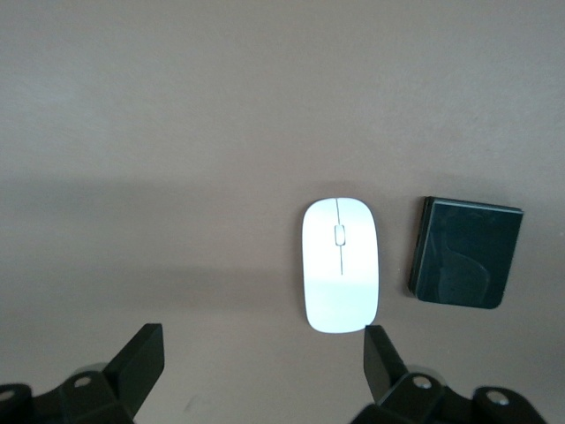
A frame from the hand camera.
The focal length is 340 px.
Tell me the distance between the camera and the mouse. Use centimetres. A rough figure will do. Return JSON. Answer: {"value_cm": 26}
